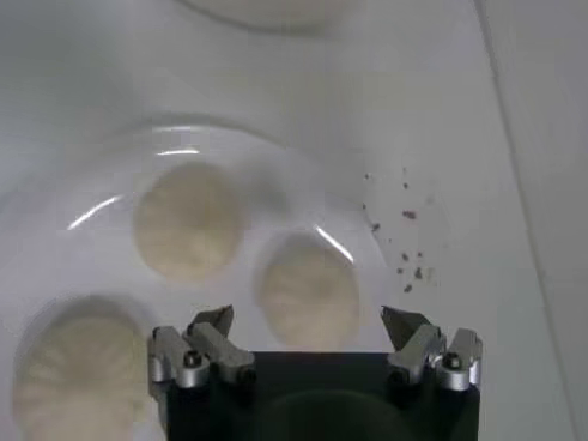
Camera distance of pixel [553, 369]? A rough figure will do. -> 392 millimetres
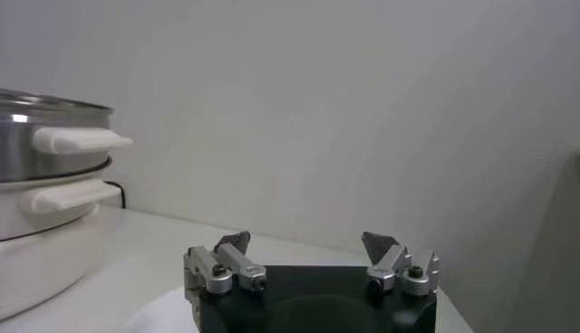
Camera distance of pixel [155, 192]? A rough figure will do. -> 634 millimetres
